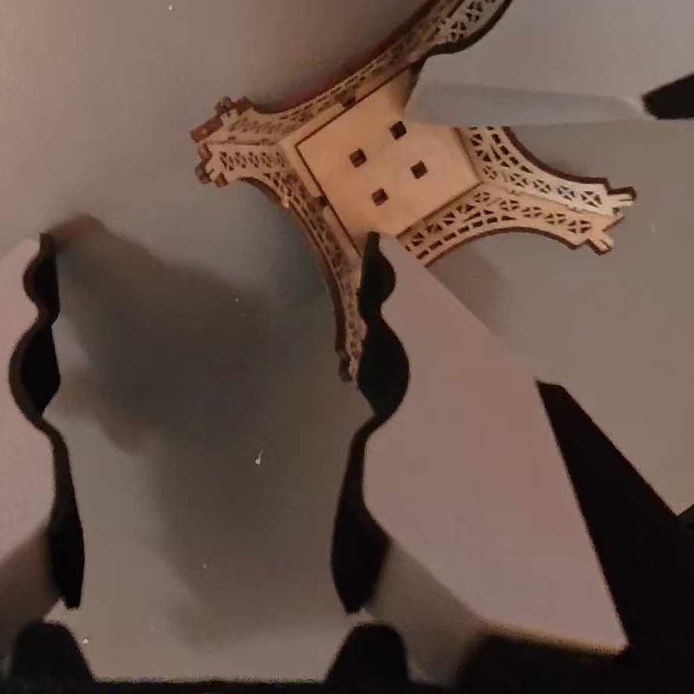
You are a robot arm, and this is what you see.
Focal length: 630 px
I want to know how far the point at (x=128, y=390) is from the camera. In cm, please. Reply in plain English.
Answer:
Looks like 16.3 centimetres.
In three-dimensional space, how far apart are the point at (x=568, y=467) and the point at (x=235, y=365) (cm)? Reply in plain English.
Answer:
The distance is about 10.2 centimetres.
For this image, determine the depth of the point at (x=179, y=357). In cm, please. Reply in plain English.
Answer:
It's roughly 16.4 centimetres from the lens.
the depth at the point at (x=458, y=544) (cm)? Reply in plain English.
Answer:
The depth is 7.5 centimetres.
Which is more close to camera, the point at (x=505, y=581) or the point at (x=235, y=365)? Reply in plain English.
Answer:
That would be the point at (x=505, y=581).
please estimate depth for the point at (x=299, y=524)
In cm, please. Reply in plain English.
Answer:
Close to 20.4 centimetres.
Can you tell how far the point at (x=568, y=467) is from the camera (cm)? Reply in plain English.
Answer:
8.8 centimetres, roughly.
